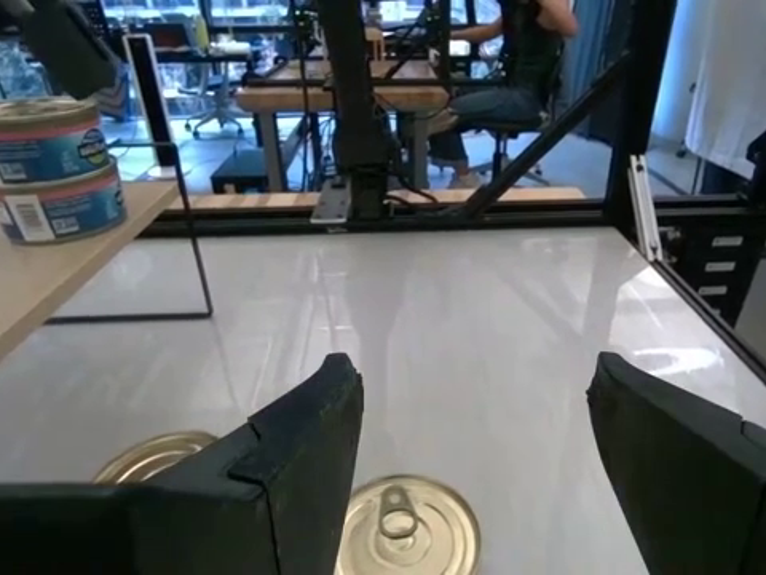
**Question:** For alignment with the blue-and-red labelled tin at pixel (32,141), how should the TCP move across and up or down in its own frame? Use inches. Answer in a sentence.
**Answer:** The alignment correction needed for the blue-and-red labelled tin at pixel (32,141) in gripper coordinates is 10.3 in left and 1.4 in up.

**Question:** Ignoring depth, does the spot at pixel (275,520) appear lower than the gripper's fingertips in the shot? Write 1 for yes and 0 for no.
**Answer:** 1.

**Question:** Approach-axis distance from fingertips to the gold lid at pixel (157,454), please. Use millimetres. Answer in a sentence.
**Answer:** Counting only the direction the gripper points, the gold lid at pixel (157,454) is ahead of the jaw tips by 175 mm.

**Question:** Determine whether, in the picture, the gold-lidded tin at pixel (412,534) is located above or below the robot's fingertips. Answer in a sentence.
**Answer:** In the picture, the gold-lidded tin at pixel (412,534) is below the robot's fingertips.

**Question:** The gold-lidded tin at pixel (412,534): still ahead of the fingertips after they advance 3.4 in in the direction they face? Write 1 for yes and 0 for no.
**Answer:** 1

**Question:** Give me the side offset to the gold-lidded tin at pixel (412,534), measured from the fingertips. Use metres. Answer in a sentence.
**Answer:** The arm's lateral step to align the jaws with the gold-lidded tin at pixel (412,534) is 0.018 m left.

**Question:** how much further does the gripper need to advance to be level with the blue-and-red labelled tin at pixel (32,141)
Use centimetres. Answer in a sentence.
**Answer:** Ignoring sideways offset, the blue-and-red labelled tin at pixel (32,141) is ahead of the fingertips along the gripper's axis by 24.0 cm.

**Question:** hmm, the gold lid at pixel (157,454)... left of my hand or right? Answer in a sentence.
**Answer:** For alignment with the gold lid at pixel (157,454), the direction of travel is left.

